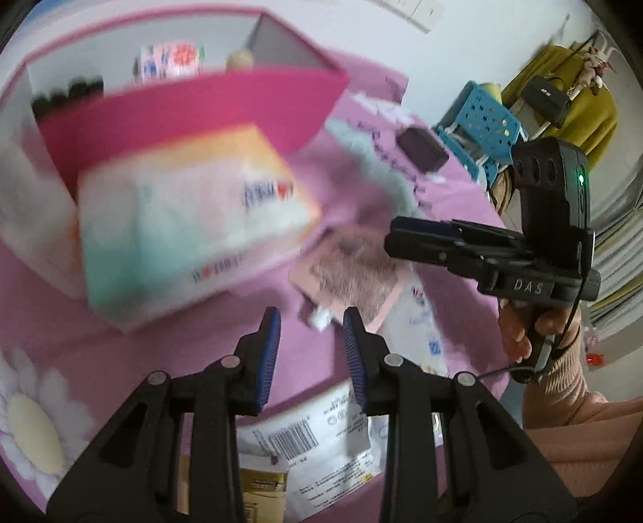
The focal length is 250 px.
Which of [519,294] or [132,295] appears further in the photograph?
[519,294]

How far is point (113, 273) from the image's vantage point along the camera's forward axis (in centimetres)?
7.9

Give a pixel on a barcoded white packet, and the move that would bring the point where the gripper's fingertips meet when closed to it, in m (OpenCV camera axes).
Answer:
[321,442], offset (0.006, 0.076, -0.015)

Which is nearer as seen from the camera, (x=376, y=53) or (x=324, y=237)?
(x=324, y=237)

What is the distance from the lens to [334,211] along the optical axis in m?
0.203

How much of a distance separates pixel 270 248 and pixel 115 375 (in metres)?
0.123

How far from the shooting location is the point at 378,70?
0.362 meters

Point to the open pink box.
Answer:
(193,108)

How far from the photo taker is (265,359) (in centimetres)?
8.3

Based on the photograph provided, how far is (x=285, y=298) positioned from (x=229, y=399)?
0.096 m

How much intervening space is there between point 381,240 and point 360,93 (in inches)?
12.62

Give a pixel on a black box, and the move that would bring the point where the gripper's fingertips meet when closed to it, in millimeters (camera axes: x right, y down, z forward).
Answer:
(422,148), offset (143, -173, 147)

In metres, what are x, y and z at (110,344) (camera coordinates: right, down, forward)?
(-0.119, 0.053, 0.102)

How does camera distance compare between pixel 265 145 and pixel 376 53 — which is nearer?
pixel 265 145

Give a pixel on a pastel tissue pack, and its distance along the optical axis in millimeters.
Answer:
[189, 225], 98 millimeters

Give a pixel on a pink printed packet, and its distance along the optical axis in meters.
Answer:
(353, 274), 0.177 meters

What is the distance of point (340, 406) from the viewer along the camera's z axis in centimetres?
12.9

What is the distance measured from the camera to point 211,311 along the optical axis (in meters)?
0.137

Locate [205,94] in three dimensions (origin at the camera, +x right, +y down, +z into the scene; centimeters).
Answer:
(-6.0, -9.0, 10.8)

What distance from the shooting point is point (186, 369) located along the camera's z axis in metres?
0.116

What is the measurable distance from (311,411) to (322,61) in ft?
0.830

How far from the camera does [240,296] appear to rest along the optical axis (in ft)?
0.485

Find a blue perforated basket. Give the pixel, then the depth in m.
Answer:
(482, 129), 0.545 m
